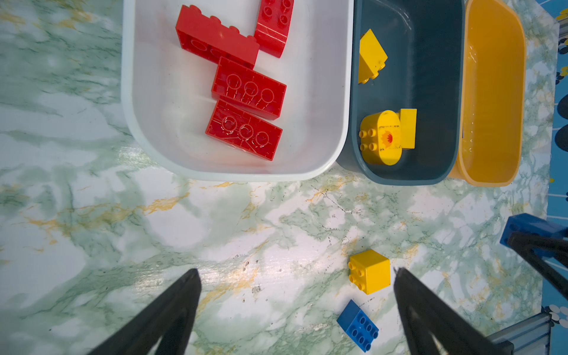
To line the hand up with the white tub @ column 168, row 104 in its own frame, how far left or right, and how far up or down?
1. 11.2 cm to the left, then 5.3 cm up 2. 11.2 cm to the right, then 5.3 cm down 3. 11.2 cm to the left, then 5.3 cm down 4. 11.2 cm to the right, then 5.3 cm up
1. 11.2 cm to the left, then 5.3 cm up

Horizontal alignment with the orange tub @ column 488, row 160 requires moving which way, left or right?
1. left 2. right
2. right

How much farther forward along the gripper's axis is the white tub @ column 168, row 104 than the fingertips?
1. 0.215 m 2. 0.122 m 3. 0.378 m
2. 0.122 m

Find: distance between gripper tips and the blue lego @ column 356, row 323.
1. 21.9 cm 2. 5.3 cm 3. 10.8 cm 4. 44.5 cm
1. 21.9 cm

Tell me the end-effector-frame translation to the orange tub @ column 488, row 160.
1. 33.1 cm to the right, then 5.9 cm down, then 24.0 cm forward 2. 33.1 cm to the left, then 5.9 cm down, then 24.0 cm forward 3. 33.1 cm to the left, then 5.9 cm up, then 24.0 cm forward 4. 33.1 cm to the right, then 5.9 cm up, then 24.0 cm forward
1. 33.1 cm to the right, then 5.9 cm down, then 24.0 cm forward

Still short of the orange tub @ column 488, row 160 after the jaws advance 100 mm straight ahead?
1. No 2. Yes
2. Yes

